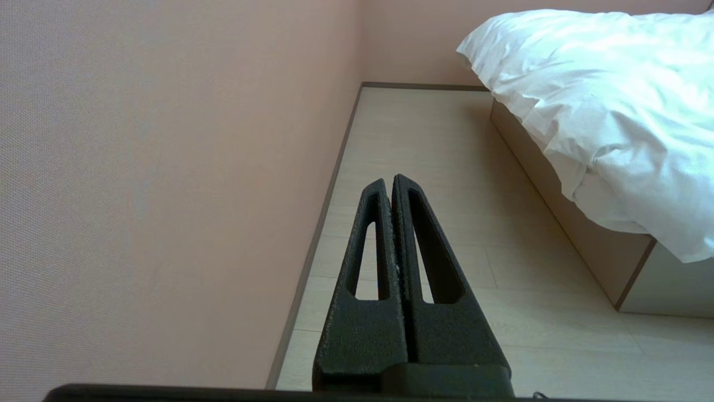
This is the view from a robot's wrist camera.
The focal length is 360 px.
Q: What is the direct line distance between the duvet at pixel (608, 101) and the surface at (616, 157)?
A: About 11.5 cm apart.
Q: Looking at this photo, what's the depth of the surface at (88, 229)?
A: Its depth is about 26.8 cm.
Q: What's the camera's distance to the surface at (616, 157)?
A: About 68.2 cm from the camera.
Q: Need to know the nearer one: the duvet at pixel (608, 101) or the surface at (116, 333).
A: Closer: the surface at (116, 333)
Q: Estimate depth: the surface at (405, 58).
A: It's 276.6 cm away.
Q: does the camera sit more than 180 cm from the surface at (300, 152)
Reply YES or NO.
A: NO
